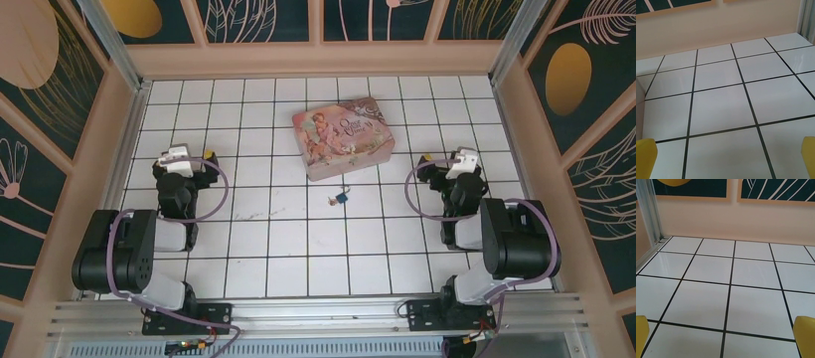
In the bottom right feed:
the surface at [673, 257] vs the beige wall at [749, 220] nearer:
the surface at [673, 257]
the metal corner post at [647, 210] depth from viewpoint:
43.1 centimetres
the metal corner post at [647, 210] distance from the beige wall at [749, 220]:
31.1 centimetres
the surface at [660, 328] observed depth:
20.9 centimetres
